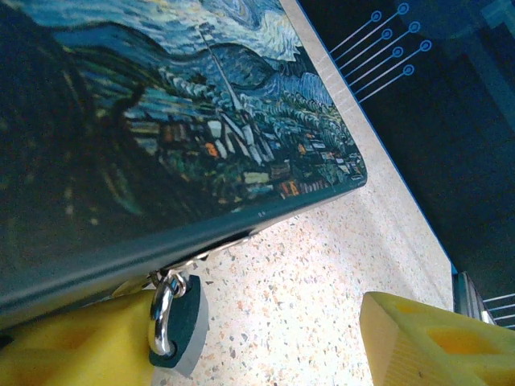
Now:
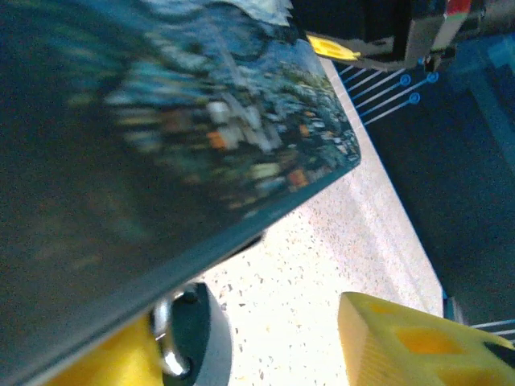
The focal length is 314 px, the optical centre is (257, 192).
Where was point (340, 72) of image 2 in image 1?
[330, 51]
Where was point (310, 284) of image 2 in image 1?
[292, 260]
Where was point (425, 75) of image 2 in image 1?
[417, 45]
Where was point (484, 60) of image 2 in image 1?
[478, 22]
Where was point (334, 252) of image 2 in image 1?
[321, 229]
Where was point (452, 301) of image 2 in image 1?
[463, 277]
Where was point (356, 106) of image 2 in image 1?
[349, 84]
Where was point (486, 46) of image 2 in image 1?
[479, 6]
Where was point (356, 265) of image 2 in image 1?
[349, 242]
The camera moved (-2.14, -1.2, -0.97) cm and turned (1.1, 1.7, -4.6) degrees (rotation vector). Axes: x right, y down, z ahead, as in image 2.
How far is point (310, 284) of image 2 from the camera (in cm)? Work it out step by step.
In image 1: (292, 260)
Lens distortion: small
With the camera's turn undone = (292, 260) rotated by (-1.1, -1.7, 4.6) degrees = (277, 268)
Parallax in x = 277 - 310 = -33 px
Pixels from centre = 277 - 257 = 20 px
Depth = (focal length * move right - pixels from centre * move ahead) / parallax = (314 * (-2.14) - 20 * (-0.97)) / (-33) = (-671.96 - (-19.4)) / (-33) = -652.56 / (-33) = 19.8 cm
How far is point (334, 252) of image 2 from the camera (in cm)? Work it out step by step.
In image 1: (321, 229)
Lens distortion: small
With the camera's turn undone = (321, 229) rotated by (-1.1, -1.7, 4.6) degrees = (308, 240)
Parallax in x = 308 - 334 = -26 px
Pixels from centre = 308 - 257 = 51 px
Depth = (focal length * move right - pixels from centre * move ahead) / parallax = (314 * (-2.14) - 51 * (-0.97)) / (-26) = (-671.96 - (-49.47)) / (-26) = -622.49 / (-26) = 23.9 cm
